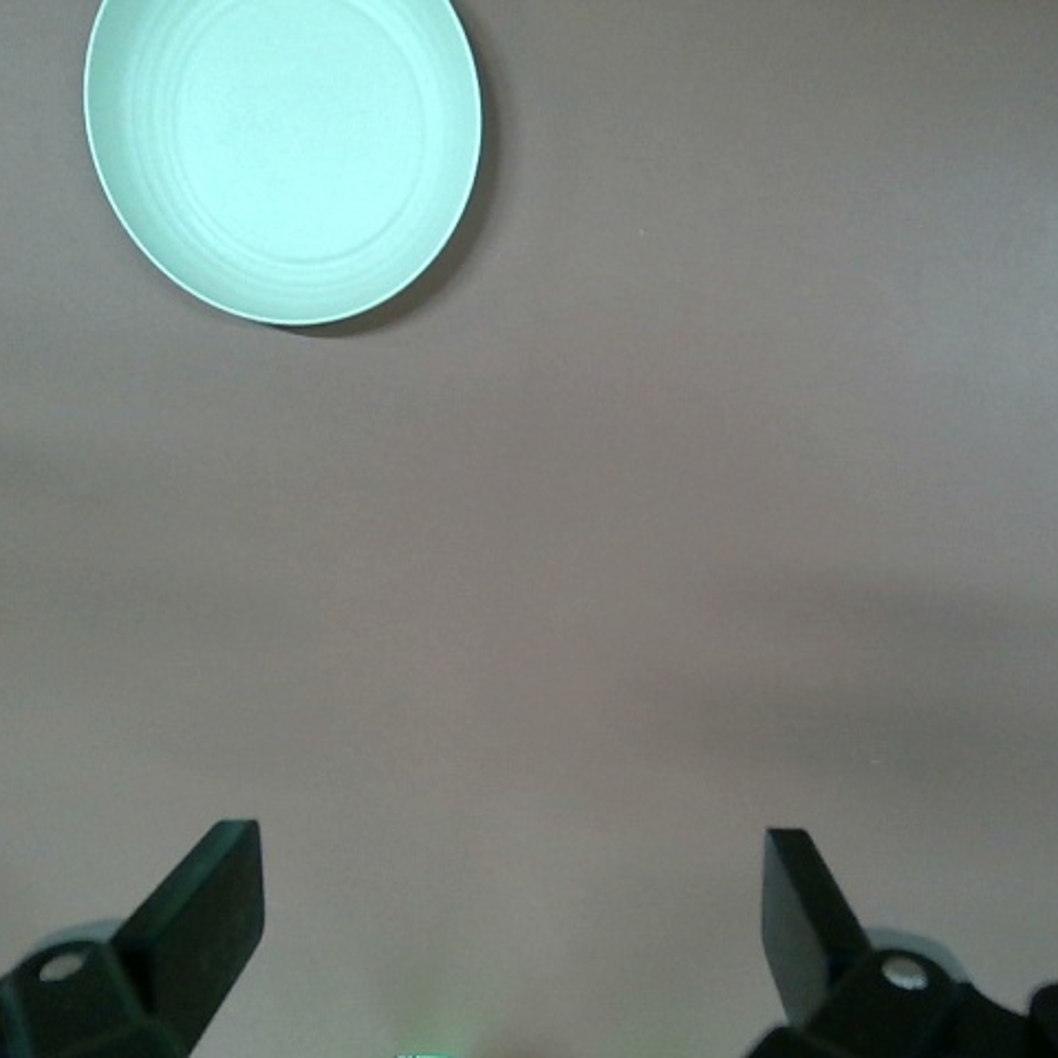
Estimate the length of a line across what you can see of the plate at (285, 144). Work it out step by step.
Physical span ≈ 22.0 cm
Edge pixels: (95, 163), (477, 163)
Span in pixels = 477 - 95 = 382 px
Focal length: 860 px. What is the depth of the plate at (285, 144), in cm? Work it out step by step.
Distance from the camera = focal length * physical span / span in pixels = 860 * 22.0 / 382 = 49.5 cm
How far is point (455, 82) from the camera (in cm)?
48.7
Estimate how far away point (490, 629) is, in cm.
56.6
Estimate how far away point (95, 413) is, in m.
0.544
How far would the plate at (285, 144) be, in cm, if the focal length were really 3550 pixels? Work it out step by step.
Distance from the camera = focal length * physical span / span in pixels = 3550 * 22.0 / 382 = 204.5 cm
